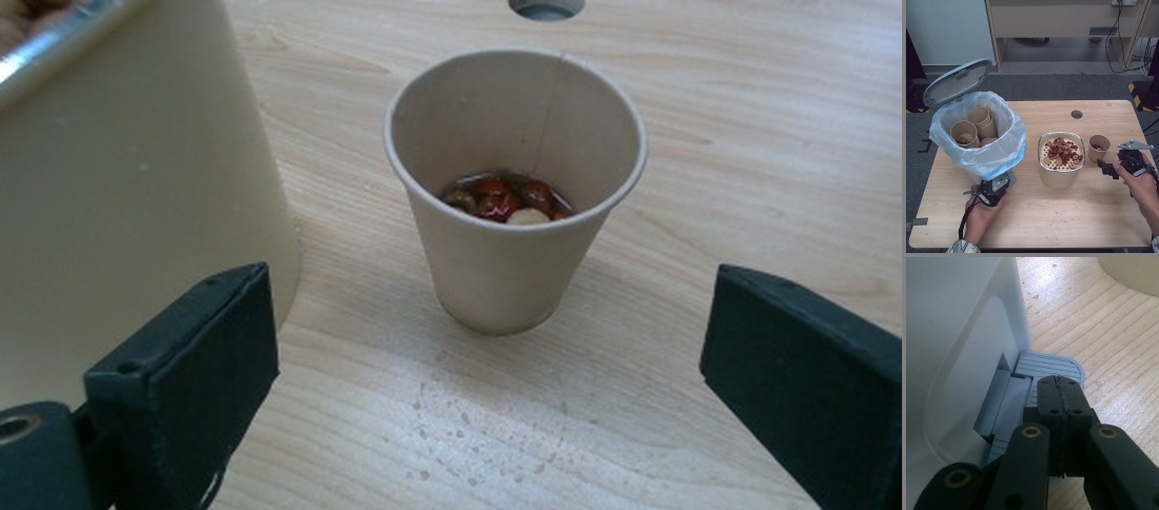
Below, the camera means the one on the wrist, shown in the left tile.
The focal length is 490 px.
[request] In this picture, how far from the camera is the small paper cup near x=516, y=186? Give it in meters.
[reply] 0.194
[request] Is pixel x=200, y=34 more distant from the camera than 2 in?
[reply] Yep
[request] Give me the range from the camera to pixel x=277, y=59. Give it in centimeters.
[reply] 29.5
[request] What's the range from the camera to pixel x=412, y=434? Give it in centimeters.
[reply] 17.2
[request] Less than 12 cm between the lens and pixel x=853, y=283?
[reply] Nope
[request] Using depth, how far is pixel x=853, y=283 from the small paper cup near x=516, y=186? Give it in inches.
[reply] 5.6
